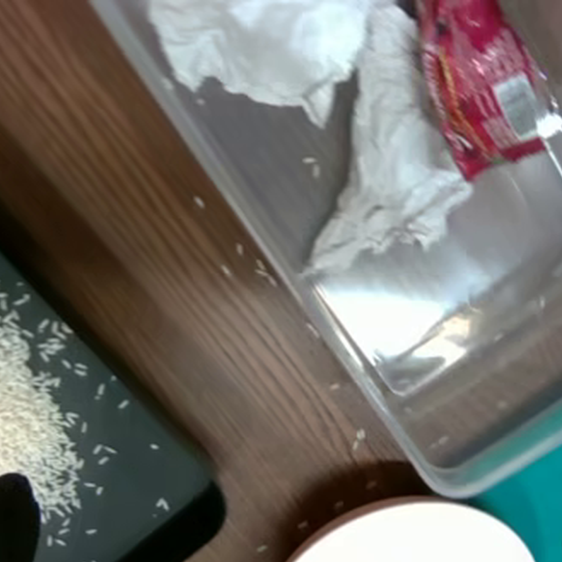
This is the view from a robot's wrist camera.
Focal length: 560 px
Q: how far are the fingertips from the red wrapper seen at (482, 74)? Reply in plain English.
Distance is 25.8 cm.
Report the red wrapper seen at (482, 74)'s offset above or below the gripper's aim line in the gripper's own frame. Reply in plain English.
The gripper should go 5.6 cm up.
